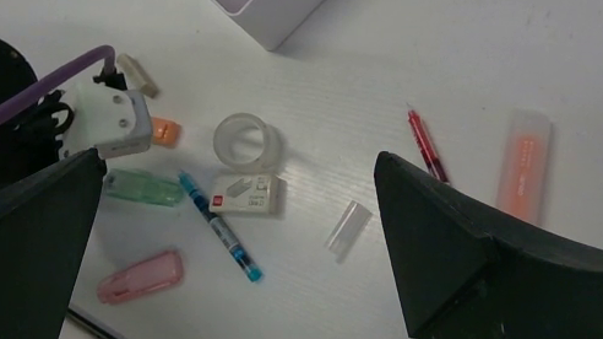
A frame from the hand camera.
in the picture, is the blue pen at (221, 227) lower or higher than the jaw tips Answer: Lower
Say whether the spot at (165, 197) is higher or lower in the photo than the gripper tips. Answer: Lower
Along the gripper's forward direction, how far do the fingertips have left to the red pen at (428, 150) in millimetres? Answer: 109 mm
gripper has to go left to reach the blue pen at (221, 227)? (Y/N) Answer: Y
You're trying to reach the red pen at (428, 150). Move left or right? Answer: Right
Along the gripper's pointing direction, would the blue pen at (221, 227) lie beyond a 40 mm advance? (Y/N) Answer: Y
